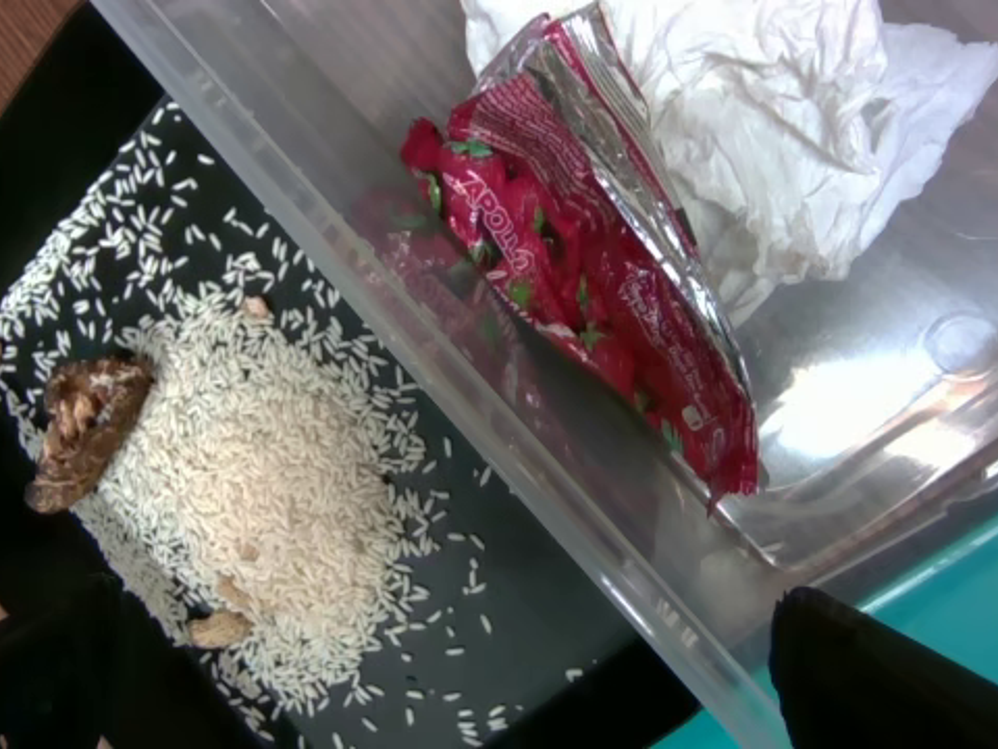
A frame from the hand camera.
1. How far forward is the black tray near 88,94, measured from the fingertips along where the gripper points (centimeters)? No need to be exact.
That'd be 17 cm.
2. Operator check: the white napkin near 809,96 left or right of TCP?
From what I can see, right.
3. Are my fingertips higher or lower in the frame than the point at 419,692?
In the frame, the fingertips appear higher than the point at 419,692.
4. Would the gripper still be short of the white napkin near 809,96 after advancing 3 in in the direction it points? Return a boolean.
True
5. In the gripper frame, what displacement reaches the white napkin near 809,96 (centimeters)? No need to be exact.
It's 9 cm to the right, 6 cm up and 10 cm forward.
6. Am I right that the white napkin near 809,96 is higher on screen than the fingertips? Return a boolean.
True.
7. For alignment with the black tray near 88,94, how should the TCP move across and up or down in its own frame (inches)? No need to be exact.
Aligning the claw with the black tray near 88,94 in the gripper's own frame takes 5 in to the left and 2 in up.
